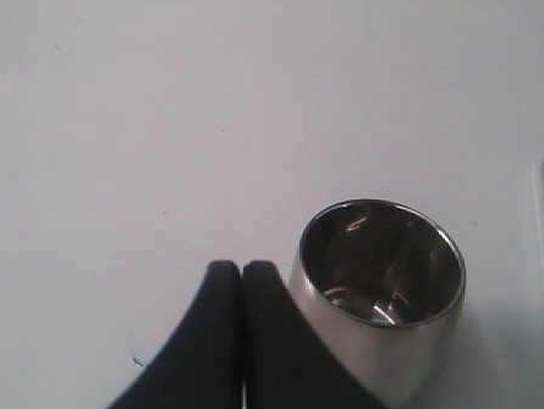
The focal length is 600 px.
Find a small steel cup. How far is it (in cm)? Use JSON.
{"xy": [375, 282], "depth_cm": 29.5}
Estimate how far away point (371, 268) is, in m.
0.291
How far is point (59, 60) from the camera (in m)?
0.511
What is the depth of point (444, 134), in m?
0.431
